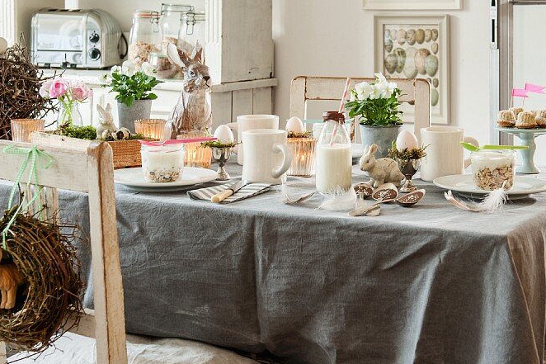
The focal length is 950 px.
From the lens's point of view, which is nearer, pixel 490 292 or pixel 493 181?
pixel 490 292

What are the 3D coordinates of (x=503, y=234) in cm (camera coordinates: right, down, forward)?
(34, 8, 138)

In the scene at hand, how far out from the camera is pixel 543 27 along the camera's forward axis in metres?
3.42

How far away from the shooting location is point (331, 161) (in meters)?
1.73

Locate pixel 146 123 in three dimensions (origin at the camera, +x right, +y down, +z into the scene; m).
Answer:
(-0.28, -0.13, 2.13)

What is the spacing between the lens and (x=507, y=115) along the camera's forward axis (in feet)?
6.48

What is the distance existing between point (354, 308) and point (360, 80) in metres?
1.15

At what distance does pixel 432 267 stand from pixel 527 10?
2.25m

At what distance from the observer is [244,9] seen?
3.80m

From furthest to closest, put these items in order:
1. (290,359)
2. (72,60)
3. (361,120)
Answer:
(72,60), (361,120), (290,359)

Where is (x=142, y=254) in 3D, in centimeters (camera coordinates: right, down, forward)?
(-23, 13, 171)

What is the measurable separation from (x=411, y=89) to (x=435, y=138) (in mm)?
733

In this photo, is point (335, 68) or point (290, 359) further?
point (335, 68)

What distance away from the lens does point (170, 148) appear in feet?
5.91

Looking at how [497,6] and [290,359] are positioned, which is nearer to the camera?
[290,359]

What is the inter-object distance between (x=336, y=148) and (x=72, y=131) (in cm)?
63

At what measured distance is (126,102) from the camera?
2221mm

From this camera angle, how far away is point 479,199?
1.70m

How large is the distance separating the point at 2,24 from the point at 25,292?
9.62 feet

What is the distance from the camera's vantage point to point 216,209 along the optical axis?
1.63m

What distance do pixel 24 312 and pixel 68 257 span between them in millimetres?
109

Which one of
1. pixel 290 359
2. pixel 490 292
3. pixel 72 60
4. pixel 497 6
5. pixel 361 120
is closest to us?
pixel 490 292

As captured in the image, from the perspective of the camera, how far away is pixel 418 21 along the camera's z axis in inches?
146
